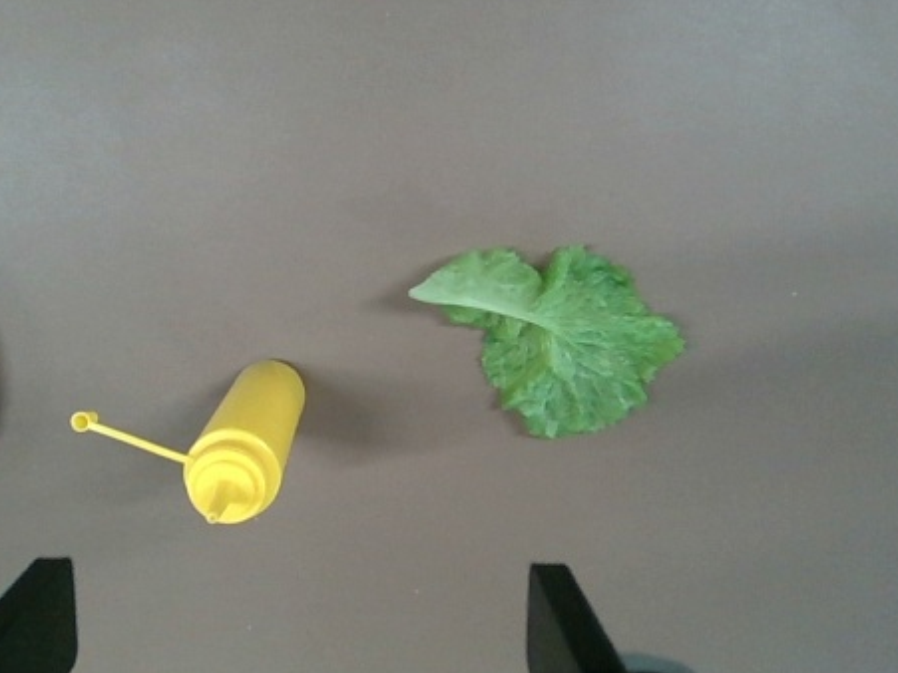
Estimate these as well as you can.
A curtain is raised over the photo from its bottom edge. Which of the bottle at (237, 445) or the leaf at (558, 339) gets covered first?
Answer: the bottle
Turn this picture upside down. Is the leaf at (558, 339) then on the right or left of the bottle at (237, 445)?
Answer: left
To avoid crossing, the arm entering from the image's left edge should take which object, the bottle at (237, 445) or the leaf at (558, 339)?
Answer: the bottle
